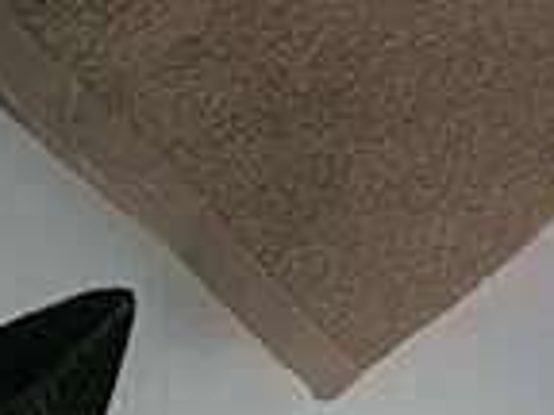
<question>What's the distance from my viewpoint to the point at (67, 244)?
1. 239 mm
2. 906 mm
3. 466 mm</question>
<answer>1. 239 mm</answer>
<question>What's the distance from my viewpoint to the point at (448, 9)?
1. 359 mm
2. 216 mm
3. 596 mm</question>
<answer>2. 216 mm</answer>
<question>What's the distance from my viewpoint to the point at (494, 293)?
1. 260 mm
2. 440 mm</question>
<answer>1. 260 mm</answer>
